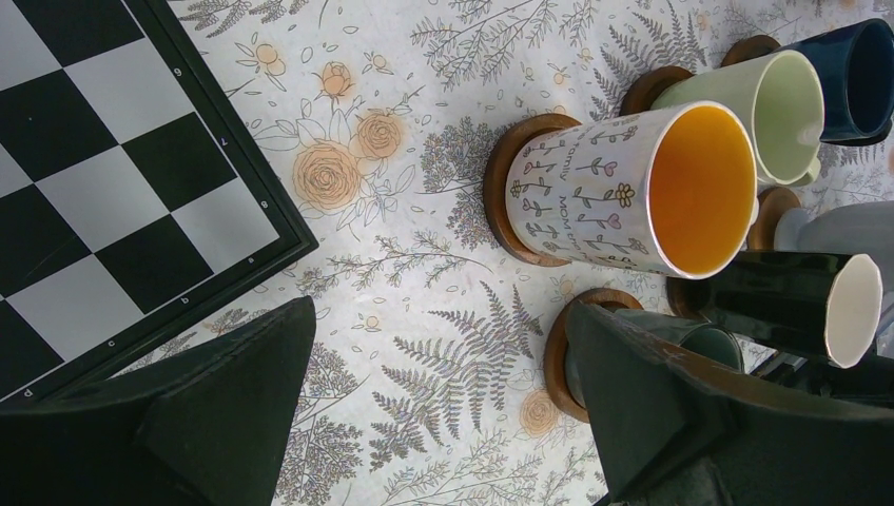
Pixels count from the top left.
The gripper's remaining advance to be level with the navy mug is 25.1 centimetres.
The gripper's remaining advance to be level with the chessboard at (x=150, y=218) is 6.7 centimetres.
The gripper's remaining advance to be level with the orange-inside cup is 11.7 centimetres.
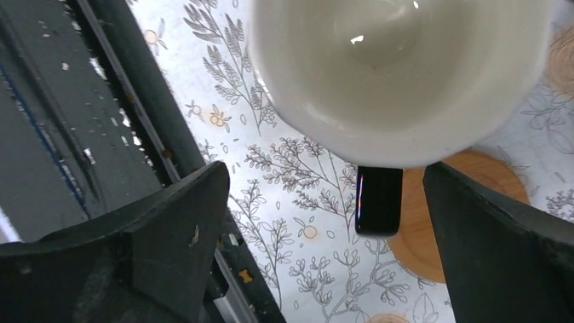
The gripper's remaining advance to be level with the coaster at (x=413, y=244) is 1.0 centimetres.
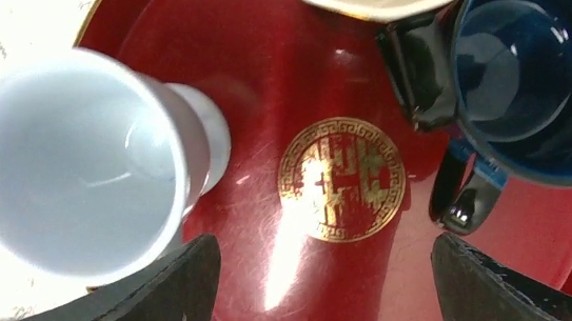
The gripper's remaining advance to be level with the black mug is 9.5 centimetres.
